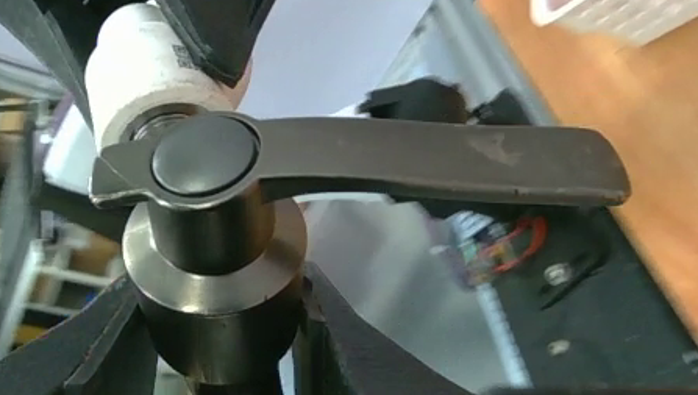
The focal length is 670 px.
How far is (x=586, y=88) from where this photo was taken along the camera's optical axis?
53.8 centimetres

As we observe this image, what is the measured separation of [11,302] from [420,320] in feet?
1.643

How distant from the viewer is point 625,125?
0.497 meters

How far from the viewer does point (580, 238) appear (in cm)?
49.9

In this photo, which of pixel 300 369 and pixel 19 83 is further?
pixel 19 83

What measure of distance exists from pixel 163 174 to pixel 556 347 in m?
0.444

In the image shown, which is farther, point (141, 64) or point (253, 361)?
point (141, 64)

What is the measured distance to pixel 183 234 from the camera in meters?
0.096

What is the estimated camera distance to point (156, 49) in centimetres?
16.7

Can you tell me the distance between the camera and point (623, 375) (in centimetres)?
44.3

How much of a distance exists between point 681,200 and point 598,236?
2.41 inches

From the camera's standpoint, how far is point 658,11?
18.11 inches

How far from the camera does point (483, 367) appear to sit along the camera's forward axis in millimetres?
552

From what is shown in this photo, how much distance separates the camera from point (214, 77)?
6.66 inches

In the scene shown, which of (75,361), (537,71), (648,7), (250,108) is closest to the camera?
(75,361)

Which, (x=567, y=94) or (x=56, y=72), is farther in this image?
(x=567, y=94)

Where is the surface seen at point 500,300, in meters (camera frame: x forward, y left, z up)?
(0.556, -0.117, -0.081)

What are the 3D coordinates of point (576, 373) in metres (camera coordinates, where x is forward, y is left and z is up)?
(0.473, -0.149, -0.117)

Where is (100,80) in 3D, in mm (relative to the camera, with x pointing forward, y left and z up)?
(170, 66, 31)

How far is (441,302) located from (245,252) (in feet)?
1.767

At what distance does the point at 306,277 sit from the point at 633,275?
381 mm

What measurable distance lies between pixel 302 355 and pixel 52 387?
0.054 meters

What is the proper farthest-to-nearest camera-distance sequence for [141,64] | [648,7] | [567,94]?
[567,94] → [648,7] → [141,64]
